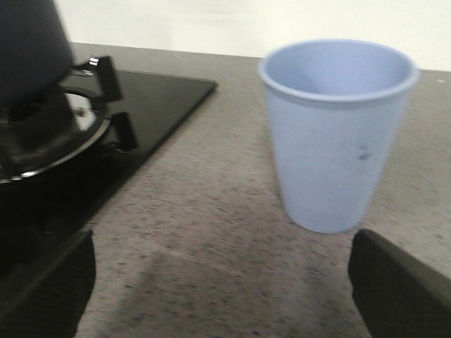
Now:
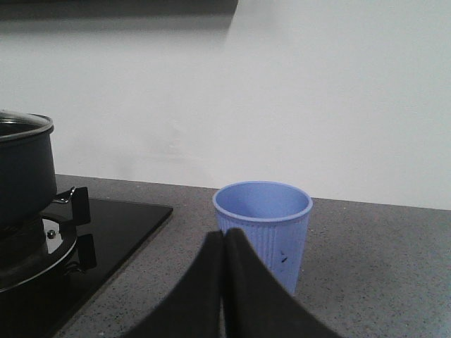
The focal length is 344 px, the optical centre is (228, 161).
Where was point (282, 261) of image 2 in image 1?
[360, 157]
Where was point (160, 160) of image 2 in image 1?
[202, 22]
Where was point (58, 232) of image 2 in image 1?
[90, 109]
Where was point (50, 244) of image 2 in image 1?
[81, 123]
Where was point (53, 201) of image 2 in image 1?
[73, 72]
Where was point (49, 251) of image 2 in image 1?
[81, 131]
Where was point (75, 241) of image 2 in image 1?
[108, 120]
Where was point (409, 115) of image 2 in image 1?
out of view
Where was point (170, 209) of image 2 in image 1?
[214, 84]
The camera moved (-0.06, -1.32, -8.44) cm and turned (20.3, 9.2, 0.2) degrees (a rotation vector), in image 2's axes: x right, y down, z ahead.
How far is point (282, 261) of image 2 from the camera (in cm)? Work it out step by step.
In image 1: (360, 157)
Lens distortion: small
Corrected for the turn = (360, 157) rotated by (-20.3, -9.2, -0.2) degrees = (305, 281)
Shift in x = 305 − 282 = 23 px
Pixels from centre = 305 − 228 = 77 px
Depth = (focal length × move right − pixels from centre × move ahead) ÷ shift = (344 × (-0.06) − 77 × (-8.44)) ÷ 23 = (-20.64 − (-649.88)) ÷ 23 = 629.24 ÷ 23 = 27.4 cm
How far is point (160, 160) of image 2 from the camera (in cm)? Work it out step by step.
In image 1: (202, 22)
Lens distortion: small
Corrected for the turn = (202, 22) rotated by (-20.3, -9.2, -0.2) degrees = (149, 150)
Shift in x = 149 − 160 = -11 px
Pixels from centre = 149 − 228 = -79 px
Depth = (focal length × move right − pixels from centre × move ahead) ÷ shift = (344 × (-0.06) − (-79) × (-8.44)) ÷ (-11) = (-20.64 − 666.76) ÷ (-11) = -687.4 ÷ (-11) = 62.5 cm
